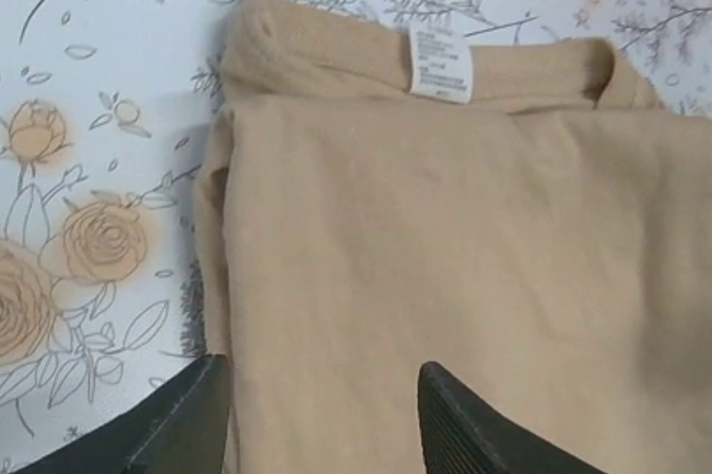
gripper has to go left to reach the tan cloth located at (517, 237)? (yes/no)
no

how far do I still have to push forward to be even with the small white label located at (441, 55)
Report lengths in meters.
0.172 meters

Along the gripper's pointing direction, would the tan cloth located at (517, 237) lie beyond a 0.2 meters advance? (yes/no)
no

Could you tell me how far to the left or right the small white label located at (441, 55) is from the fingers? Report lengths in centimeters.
right: 4.8 centimeters

